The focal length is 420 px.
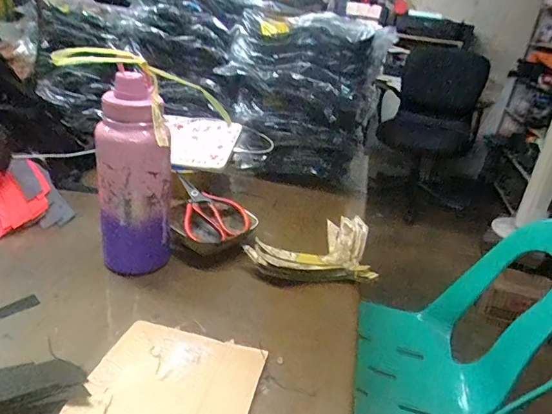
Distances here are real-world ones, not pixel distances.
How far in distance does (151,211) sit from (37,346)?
19.7 centimetres

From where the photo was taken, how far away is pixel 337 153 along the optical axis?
35.80 inches

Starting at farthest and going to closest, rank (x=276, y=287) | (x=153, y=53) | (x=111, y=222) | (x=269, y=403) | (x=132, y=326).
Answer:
(x=153, y=53), (x=276, y=287), (x=111, y=222), (x=132, y=326), (x=269, y=403)

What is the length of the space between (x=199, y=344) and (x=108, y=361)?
0.311ft

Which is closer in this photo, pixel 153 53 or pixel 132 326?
pixel 132 326

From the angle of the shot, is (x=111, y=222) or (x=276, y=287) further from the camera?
(x=276, y=287)

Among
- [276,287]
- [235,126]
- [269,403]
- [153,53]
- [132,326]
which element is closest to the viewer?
[269,403]

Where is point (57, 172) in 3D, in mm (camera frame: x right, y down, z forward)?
(-425, -67, 814)

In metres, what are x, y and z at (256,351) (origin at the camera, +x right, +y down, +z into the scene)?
(-0.022, 0.163, 0.471)

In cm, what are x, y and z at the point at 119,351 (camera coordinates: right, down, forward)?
(-16.6, 15.3, 44.5)

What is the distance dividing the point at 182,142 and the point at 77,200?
0.221 m

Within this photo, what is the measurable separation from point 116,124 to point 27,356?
27.1 cm

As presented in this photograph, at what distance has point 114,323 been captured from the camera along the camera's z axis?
1.592ft

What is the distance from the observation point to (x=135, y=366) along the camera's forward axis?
1.405 ft

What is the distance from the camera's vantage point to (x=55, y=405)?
1.237ft

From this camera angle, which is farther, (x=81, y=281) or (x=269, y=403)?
(x=81, y=281)

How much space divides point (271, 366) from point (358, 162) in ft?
1.893

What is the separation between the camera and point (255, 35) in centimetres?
85.0

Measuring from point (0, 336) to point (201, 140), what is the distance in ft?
1.636

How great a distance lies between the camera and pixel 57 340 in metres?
0.456

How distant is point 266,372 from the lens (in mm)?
450

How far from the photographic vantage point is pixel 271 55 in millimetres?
852

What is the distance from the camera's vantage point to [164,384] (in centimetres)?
41.4
